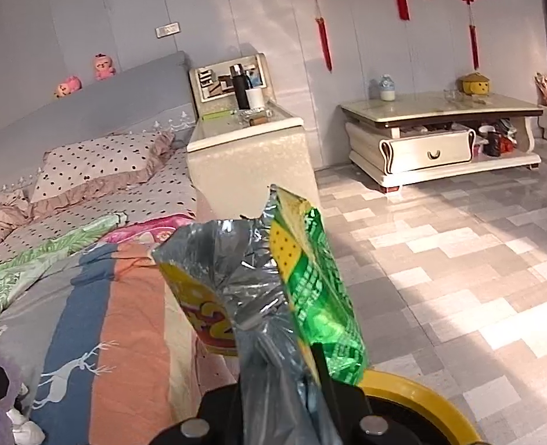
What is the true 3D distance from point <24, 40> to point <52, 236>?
174.1 centimeters.
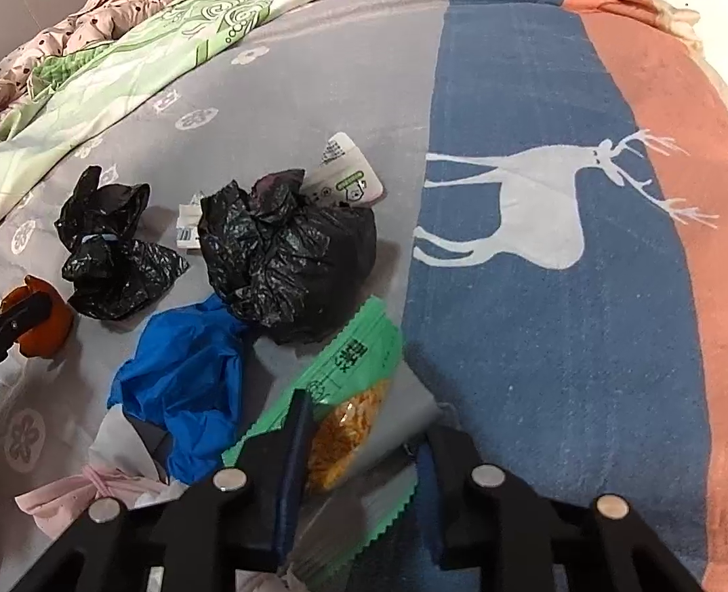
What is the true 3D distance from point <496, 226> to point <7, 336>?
27.7 centimeters.
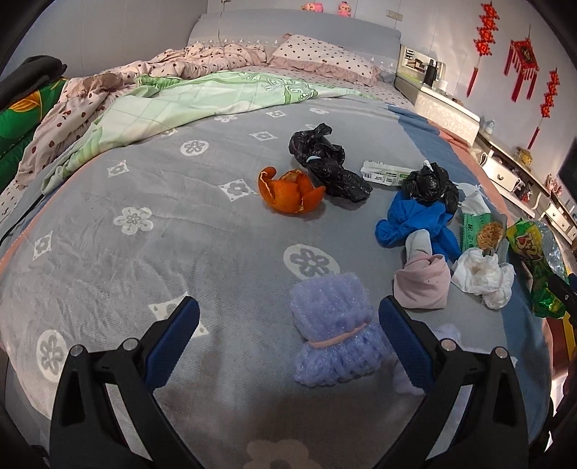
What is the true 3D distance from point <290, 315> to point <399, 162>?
32.9 centimeters.
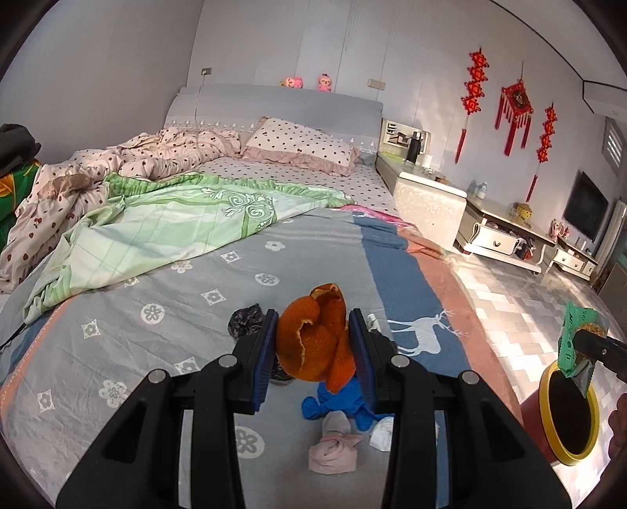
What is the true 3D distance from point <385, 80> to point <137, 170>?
213.7 centimeters.
